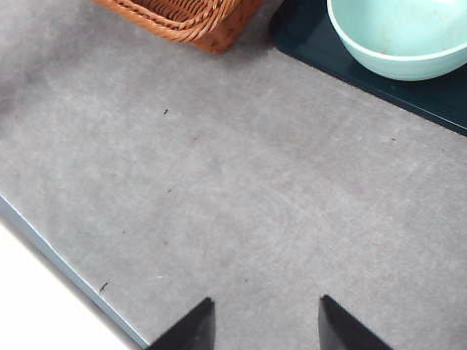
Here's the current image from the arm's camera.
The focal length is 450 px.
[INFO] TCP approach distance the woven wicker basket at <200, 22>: 25.6 cm
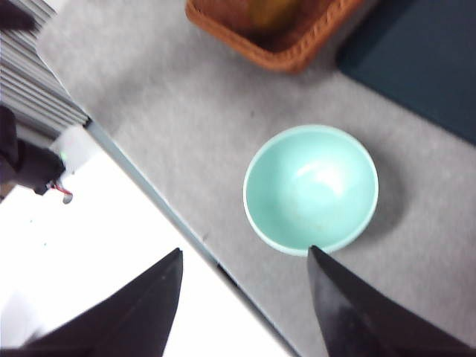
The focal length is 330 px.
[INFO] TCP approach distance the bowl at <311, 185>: 21.7 cm
